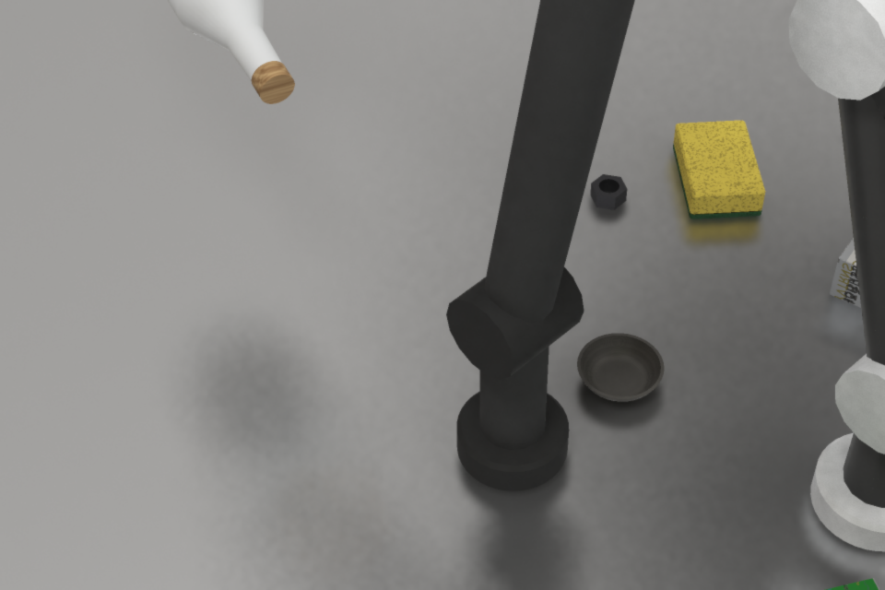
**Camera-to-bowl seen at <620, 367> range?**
1.34 meters

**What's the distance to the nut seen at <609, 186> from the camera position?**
1.50 meters

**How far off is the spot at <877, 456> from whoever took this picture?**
1.16 meters

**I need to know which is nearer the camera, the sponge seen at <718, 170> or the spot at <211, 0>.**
The spot at <211, 0>

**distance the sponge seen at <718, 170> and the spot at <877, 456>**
0.41 meters

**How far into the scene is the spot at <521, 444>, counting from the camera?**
1.24 meters

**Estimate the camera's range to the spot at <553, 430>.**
1.26 meters

